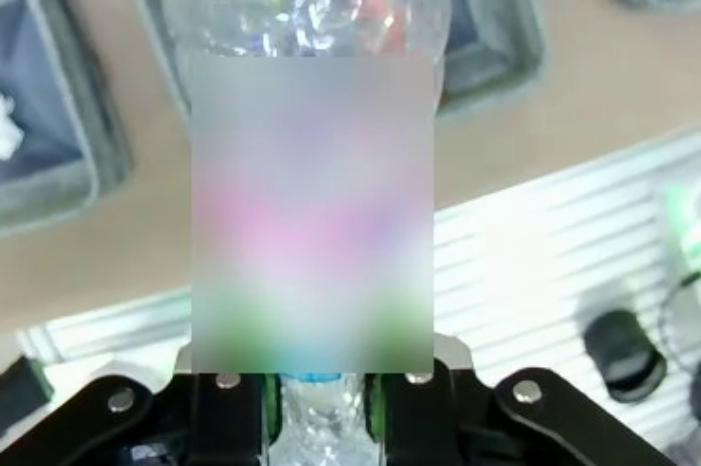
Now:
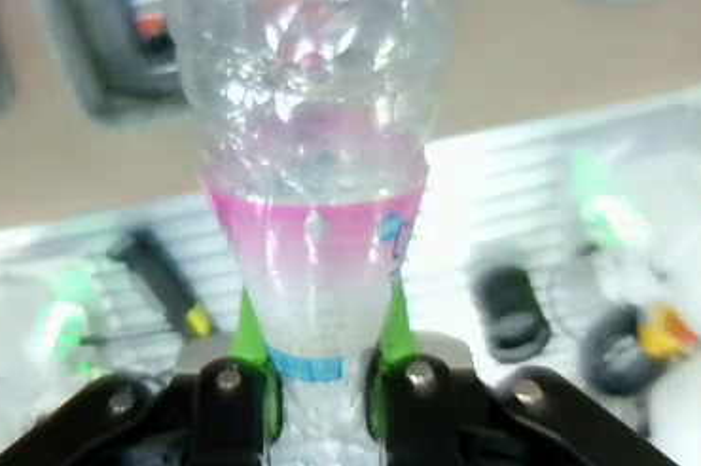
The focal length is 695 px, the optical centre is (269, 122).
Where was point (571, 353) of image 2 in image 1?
[686, 391]
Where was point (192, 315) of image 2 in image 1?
hidden
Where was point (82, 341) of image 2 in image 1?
hidden
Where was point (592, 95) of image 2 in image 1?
[681, 112]
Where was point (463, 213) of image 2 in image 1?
[567, 258]
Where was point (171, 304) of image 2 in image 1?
hidden
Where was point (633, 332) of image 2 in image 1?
out of view
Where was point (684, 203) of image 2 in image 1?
out of view
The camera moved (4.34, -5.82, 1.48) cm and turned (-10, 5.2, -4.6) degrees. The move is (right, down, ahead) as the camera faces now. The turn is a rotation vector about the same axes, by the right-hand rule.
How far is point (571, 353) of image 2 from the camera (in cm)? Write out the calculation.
In image 1: (686, 391)
Lens distortion: too large to triangulate
Depth by eye ~ 87.6 cm
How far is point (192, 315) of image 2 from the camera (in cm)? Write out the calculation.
In image 1: hidden, so can't triangulate
Depth by eye ~ 83.5 cm
